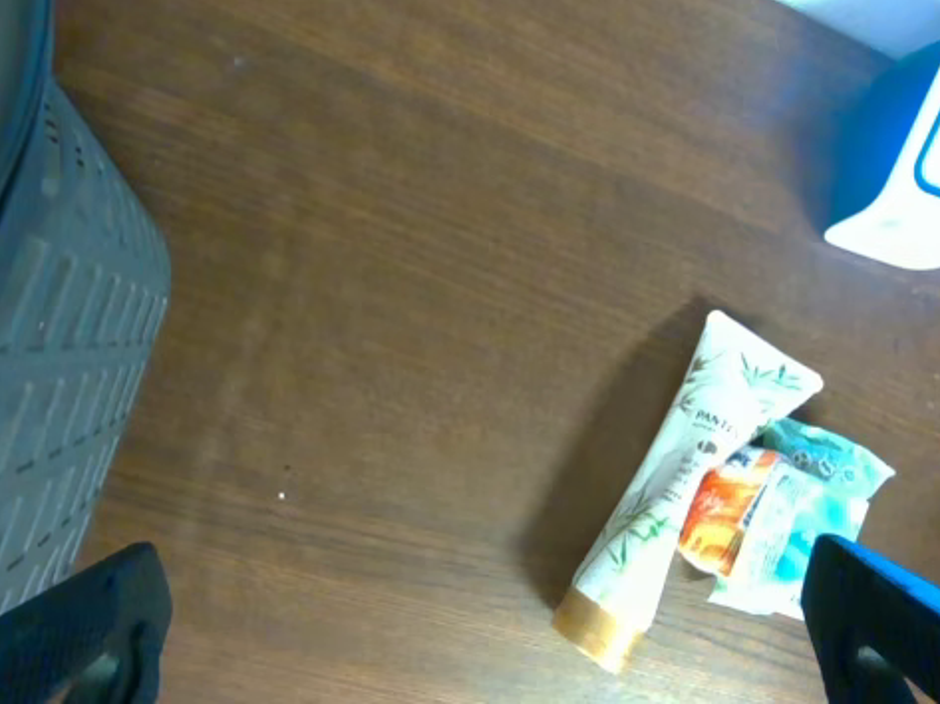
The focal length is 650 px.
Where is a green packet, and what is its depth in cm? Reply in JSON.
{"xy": [809, 506], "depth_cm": 36.7}
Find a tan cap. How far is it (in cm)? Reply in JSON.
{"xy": [605, 637], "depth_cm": 35.1}
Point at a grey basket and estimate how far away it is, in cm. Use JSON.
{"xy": [0, 442], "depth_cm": 16.3}
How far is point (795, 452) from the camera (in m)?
0.38
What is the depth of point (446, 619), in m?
0.38
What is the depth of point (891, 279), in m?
0.44
